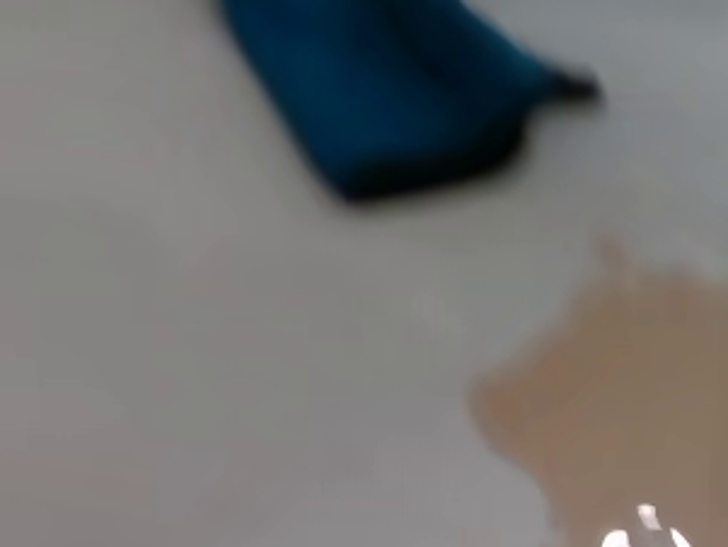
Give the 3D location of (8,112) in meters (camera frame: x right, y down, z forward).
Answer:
(-0.114, -0.052, 0.482)

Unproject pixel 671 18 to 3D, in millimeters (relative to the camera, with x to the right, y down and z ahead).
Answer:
(117, -97, 556)

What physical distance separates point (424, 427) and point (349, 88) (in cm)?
13.3

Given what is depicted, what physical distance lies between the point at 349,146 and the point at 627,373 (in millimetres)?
119

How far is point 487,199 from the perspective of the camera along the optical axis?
488 mm

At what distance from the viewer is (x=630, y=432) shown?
439mm

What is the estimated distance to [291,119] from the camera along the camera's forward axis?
494 millimetres

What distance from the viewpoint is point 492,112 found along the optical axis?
19.75 inches

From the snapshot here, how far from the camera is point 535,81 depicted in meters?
0.503

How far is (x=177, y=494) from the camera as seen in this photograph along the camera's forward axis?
1.339ft

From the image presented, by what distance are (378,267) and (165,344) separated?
0.072 m

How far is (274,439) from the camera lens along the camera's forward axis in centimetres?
42.2

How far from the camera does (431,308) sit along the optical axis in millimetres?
458

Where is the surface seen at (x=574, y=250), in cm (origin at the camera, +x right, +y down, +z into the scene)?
(6.9, -0.8, 48.0)

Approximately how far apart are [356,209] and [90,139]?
0.290 ft

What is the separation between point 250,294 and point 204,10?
0.408ft

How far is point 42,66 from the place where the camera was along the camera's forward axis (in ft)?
1.629

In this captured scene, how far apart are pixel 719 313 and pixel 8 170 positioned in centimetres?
23.0
